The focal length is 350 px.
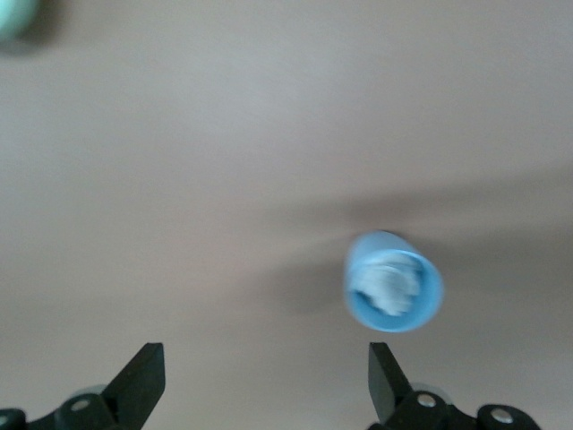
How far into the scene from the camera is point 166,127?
38.6cm

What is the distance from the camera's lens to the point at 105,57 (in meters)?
0.372

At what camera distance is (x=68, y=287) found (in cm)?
44.8

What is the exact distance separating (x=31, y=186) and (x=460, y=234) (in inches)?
20.00

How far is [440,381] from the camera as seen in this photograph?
0.434 meters

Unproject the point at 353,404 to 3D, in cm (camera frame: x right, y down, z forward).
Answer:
(8.4, 24.4, 45.4)

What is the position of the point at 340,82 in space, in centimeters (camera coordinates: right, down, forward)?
(5.3, -14.1, 35.8)

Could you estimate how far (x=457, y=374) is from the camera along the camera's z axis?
0.429 meters

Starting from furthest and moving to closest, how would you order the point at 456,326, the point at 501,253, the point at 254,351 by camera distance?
the point at 254,351 → the point at 456,326 → the point at 501,253

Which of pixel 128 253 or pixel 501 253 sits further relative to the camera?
pixel 128 253

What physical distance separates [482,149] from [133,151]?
382mm

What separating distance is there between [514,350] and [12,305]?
64.7 cm

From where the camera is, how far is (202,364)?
1.507 feet

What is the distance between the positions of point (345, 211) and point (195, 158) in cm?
17.9

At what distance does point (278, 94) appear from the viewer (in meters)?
0.367

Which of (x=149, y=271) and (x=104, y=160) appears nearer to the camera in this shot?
(x=104, y=160)

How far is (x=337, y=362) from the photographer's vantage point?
1.446ft

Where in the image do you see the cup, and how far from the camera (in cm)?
(393, 282), 33.5 cm
